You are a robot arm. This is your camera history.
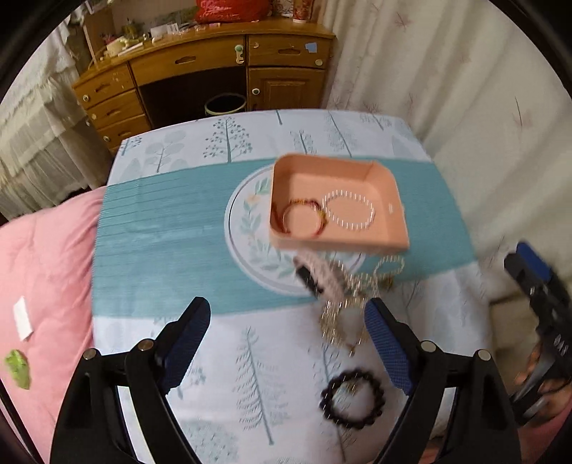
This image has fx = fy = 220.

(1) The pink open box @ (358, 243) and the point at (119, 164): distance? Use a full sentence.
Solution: The actual distance between the pink open box @ (358, 243) and the point at (119, 164) is close to 440 millimetres.
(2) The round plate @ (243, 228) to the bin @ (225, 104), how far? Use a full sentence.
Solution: A string stretched from the round plate @ (243, 228) to the bin @ (225, 104) would measure 1138 millimetres.
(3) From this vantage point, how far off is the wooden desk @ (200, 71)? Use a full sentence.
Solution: The distance between the lens and the wooden desk @ (200, 71) is 707 millimetres.
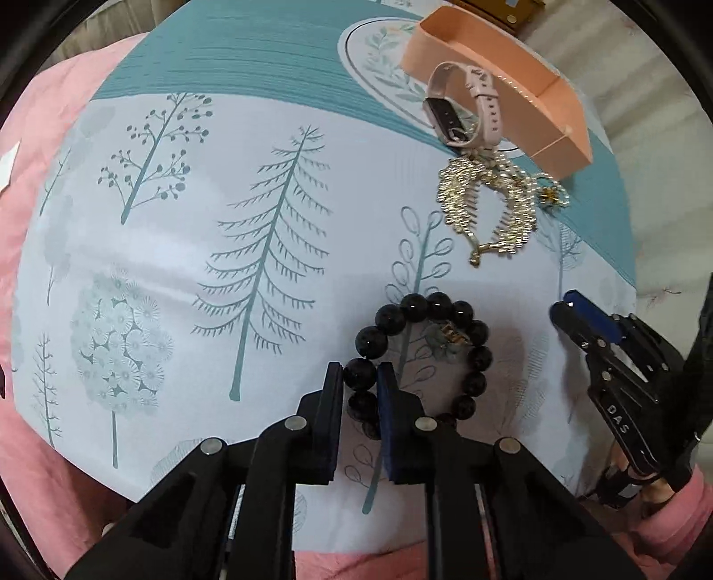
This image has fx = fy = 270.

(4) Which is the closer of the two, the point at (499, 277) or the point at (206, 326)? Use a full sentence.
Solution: In the comparison between the point at (499, 277) and the point at (206, 326), the closer to the camera is the point at (206, 326).
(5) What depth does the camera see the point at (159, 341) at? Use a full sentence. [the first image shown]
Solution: The depth at the point at (159, 341) is 70 millimetres.
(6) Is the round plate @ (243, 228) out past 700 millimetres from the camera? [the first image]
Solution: No
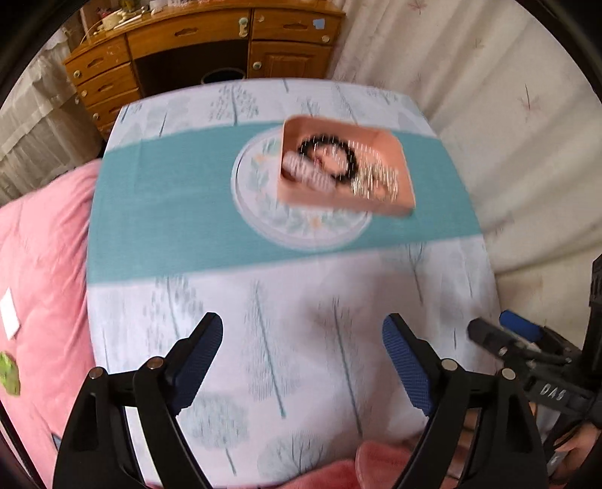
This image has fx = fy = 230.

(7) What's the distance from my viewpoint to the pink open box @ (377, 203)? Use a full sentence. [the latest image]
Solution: The estimated depth of the pink open box @ (377, 203) from the camera is 276 millimetres.
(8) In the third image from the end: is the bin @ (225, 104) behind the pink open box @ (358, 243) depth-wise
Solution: Yes
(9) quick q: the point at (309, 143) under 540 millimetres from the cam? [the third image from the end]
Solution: Yes
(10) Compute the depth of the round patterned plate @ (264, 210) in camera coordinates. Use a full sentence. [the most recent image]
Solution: In camera coordinates, the round patterned plate @ (264, 210) has a depth of 286 millimetres.
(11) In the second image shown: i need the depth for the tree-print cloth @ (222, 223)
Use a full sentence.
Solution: The camera is separated from the tree-print cloth @ (222, 223) by 131 millimetres.
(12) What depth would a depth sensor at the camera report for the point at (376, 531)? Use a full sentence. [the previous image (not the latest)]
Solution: The camera sees the point at (376, 531) at a depth of 138 millimetres.
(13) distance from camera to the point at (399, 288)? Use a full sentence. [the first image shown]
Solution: The distance between the camera and the point at (399, 288) comes out to 274 millimetres.
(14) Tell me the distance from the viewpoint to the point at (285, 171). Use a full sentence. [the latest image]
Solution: The z-distance from the camera to the point at (285, 171) is 268 millimetres.
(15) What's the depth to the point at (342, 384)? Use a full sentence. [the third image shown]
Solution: From where the picture was taken, the point at (342, 384) is about 236 millimetres away.
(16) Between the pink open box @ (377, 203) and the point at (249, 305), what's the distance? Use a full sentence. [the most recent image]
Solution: Measured in 3D, the distance from the pink open box @ (377, 203) to the point at (249, 305) is 196 millimetres.
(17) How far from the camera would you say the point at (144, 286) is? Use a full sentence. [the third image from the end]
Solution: The distance between the lens and the point at (144, 286) is 248 millimetres.
